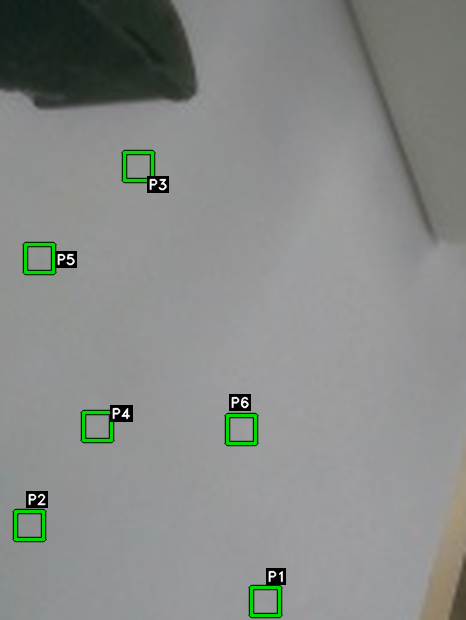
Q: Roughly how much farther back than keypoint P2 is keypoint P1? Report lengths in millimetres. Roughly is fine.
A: 98 mm
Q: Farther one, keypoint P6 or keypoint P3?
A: keypoint P6
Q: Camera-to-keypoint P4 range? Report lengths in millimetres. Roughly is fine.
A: 252 mm
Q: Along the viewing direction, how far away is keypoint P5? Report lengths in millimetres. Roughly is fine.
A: 235 mm
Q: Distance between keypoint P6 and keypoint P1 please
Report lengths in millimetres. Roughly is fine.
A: 77 mm
